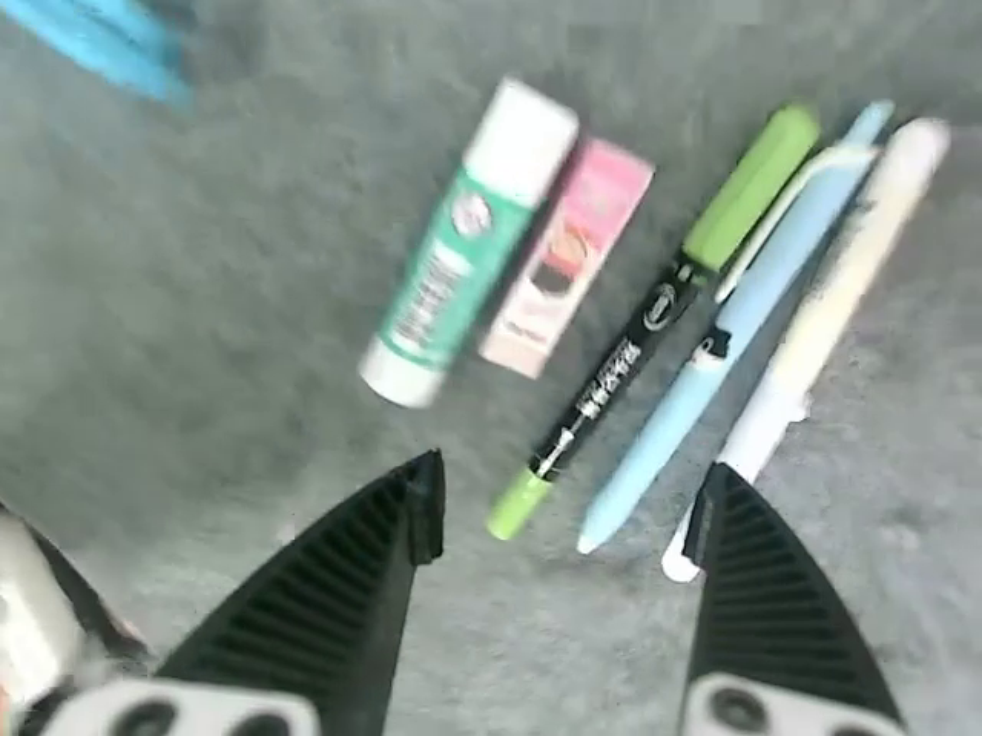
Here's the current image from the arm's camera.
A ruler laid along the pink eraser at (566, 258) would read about 5.9 cm.
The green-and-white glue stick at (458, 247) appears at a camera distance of 16.0 cm.
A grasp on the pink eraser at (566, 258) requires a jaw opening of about 1.6 cm.
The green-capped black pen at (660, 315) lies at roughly 18.1 cm from the camera.
